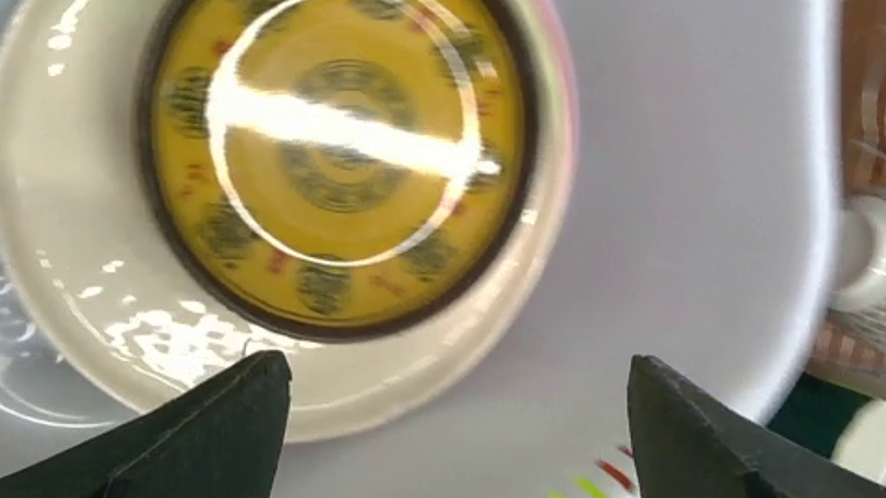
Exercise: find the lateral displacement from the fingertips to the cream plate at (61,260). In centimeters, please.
left by 12.6 cm
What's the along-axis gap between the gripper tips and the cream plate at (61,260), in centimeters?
6.4 cm
